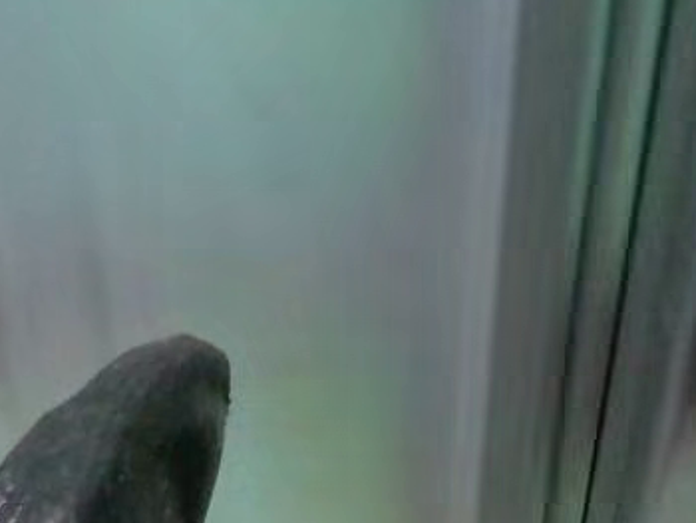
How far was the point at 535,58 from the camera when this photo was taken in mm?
87

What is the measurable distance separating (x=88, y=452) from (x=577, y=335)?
57mm

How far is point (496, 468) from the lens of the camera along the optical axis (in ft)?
0.351

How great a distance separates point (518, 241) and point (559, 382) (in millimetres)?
19

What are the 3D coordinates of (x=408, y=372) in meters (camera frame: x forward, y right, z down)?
(0.115, 0.009, 0.016)

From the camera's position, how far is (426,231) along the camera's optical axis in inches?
4.18

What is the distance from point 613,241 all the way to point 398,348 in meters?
0.037

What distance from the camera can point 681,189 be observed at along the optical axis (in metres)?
0.085

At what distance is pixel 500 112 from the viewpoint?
3.62 inches

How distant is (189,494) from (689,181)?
0.061 m

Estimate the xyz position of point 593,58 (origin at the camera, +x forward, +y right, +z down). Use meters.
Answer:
(0.084, 0.025, -0.021)

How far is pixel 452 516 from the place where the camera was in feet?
0.377

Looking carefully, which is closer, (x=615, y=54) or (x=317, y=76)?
(x=615, y=54)

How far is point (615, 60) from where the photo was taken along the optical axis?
83mm

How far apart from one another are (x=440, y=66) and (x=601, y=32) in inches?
0.86

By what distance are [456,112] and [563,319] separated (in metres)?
0.028

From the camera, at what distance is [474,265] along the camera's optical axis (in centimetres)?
10.1

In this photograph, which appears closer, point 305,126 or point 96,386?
point 96,386

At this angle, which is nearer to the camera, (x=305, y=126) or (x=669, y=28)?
(x=669, y=28)

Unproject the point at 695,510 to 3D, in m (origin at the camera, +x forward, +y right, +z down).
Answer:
(0.103, 0.047, 0.034)

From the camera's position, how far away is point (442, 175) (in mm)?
102
